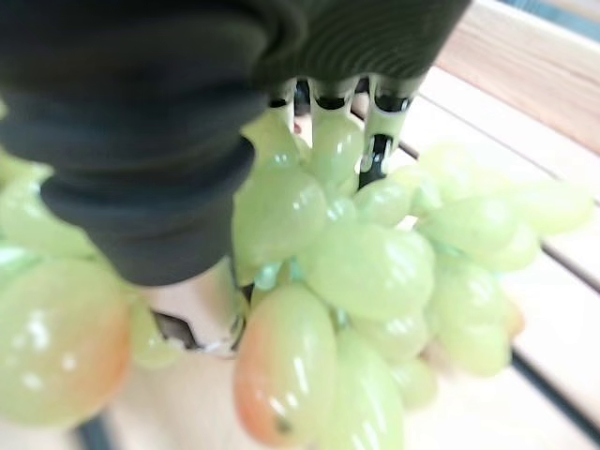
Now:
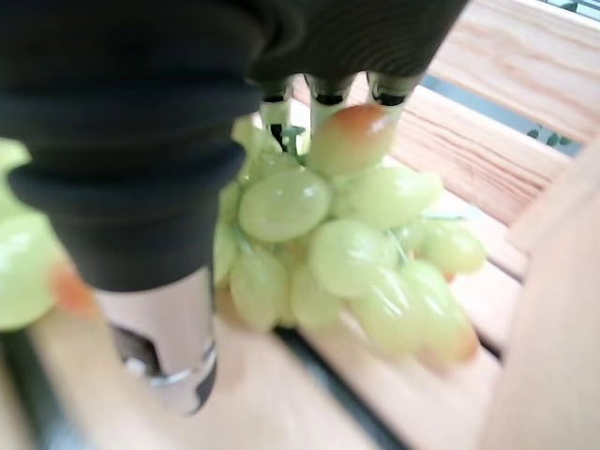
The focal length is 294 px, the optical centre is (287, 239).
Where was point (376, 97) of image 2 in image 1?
on the gripper
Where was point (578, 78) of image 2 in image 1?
out of view
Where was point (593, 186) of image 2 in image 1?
out of view
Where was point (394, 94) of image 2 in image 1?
on the gripper
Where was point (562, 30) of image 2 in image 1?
out of view
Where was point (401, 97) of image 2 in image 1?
on the gripper
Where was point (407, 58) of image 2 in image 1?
on the gripper
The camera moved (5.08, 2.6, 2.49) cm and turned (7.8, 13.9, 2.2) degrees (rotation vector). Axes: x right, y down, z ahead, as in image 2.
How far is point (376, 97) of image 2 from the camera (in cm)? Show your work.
Same point in image 1: it moves with the camera, so can't triangulate
Estimated depth ≈ 10.7 cm
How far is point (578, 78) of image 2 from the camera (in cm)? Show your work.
Same point in image 1: out of view, so can't triangulate
Estimated depth ≈ 18.6 cm
